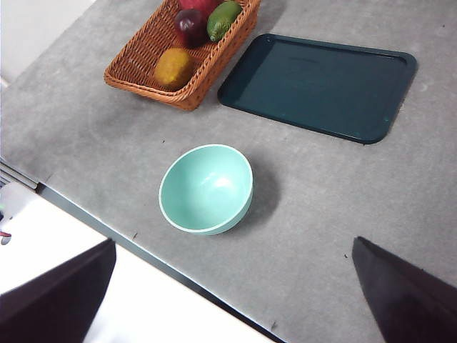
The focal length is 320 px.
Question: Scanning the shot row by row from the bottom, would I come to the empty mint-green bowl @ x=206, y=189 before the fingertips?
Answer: No.

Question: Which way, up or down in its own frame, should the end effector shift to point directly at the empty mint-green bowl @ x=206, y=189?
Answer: Down.

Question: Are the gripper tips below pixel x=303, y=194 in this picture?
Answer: Yes.

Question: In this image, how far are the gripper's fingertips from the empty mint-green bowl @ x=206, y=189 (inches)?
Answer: Roughly 12.6 inches.

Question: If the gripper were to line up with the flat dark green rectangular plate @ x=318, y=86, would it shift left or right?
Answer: Right.

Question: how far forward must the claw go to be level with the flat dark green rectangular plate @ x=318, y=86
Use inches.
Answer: Roughly 15.4 inches.

